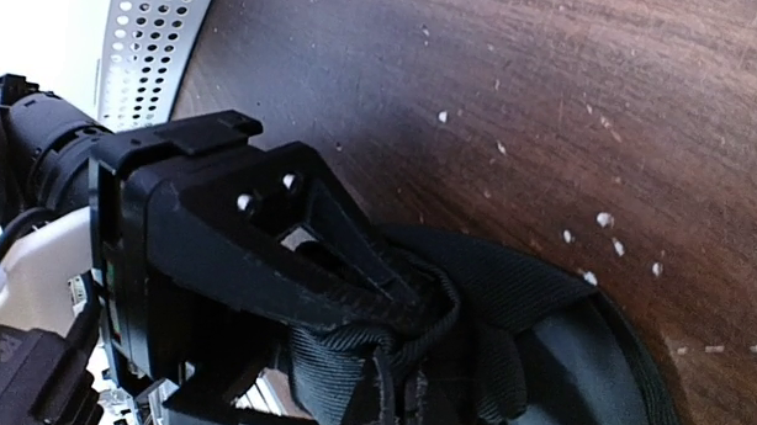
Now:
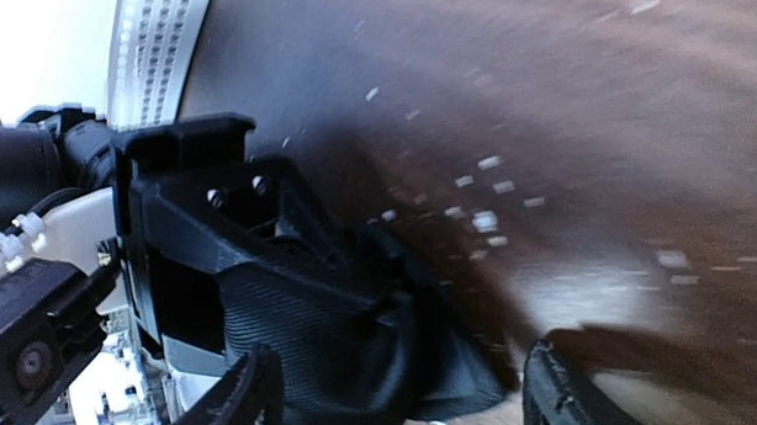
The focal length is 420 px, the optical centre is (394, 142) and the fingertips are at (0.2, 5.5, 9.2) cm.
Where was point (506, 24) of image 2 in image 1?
[642, 59]
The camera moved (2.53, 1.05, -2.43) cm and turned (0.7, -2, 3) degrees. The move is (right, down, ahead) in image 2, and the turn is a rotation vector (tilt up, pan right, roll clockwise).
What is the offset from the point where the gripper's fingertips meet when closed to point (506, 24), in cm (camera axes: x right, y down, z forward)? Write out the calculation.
Same point in image 1: (642, 59)
Lens distortion: too large to triangulate
Estimated depth ≈ 10.0 cm
Right of the camera ≈ 2.8 cm
Down from the camera ≈ -3.0 cm
Offset = (right, down, depth) − fingertips = (2.8, -3.0, 10.0) − (0.2, 5.5, 9.2) = (2.6, -8.5, 0.8) cm
Between the fingers? no
